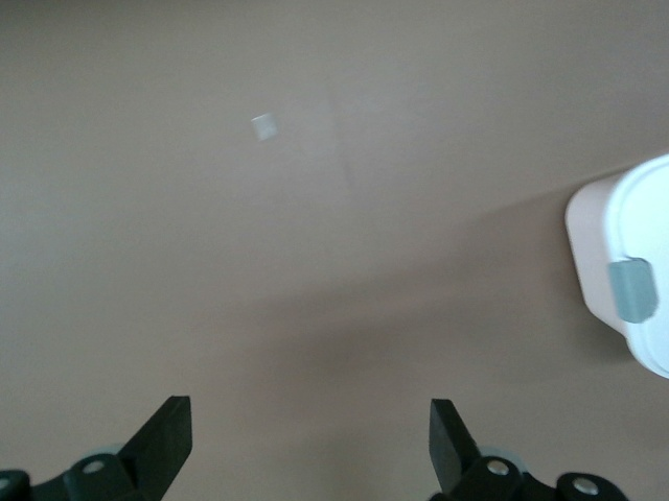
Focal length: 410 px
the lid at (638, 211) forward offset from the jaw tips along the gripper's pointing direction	25 cm
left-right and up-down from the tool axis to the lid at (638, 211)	right 31 cm, then up 8 cm
